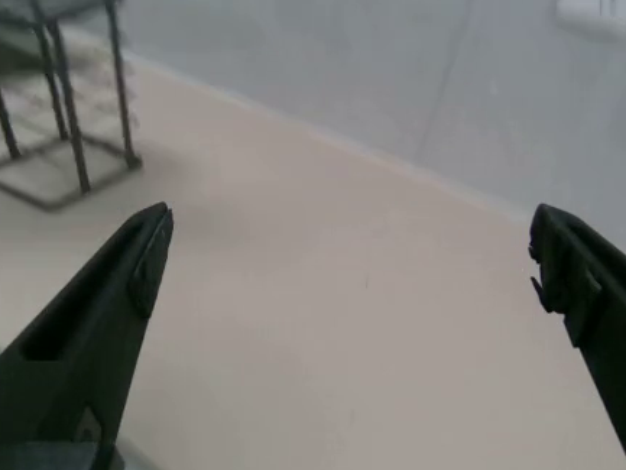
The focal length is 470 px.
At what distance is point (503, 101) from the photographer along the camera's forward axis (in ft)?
2.03

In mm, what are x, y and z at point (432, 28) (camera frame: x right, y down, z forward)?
(159, -276, 623)

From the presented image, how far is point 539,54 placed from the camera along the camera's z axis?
1.973ft

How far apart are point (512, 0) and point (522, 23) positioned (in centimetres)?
3.1

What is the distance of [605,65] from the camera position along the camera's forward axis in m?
0.57

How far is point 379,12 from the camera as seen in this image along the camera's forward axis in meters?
0.65

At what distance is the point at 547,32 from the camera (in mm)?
586

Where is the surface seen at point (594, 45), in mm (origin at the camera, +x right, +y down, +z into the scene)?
(346, -233, 569)

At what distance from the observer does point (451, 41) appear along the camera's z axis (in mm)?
626

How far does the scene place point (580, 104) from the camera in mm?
595

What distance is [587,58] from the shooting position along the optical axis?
579mm

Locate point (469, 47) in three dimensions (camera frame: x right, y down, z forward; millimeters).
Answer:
(208, -251, 623)

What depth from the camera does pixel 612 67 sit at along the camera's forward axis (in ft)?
1.87
